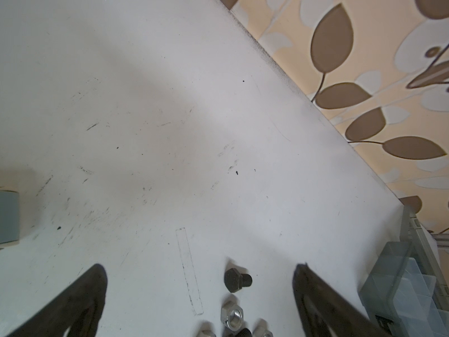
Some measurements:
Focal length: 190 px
Lateral shift needed to align the end effector with the black screw near (236, 280)?
A. left: 1.7 inches
B. right: 1.7 inches
Answer:
B. right: 1.7 inches
How far forward of the tool tip is the black screw near (236, 280), along the tool axis?
A. 1.5 inches
B. 14.0 inches
C. 6.6 inches
D. 3.1 inches
Answer:
D. 3.1 inches
Where does the black screw near (236, 280) lie vertically with respect to the gripper's line of approach, according to the wrist camera?
A. up: 4.8 inches
B. down: 4.8 inches
Answer:
B. down: 4.8 inches
